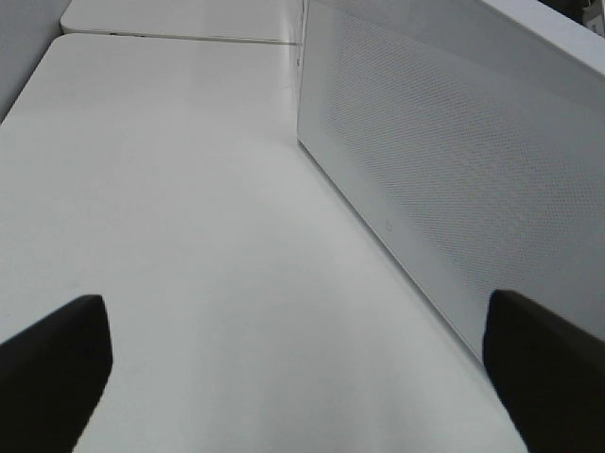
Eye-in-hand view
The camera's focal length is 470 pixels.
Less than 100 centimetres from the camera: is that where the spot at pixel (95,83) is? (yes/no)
Yes
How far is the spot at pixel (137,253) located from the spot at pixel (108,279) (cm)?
3.3 centimetres
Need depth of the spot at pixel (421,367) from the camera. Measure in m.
0.359 metres
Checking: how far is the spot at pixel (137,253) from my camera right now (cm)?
42.0 centimetres
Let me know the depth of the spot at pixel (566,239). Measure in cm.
25.9 centimetres
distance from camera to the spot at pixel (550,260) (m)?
0.273 metres
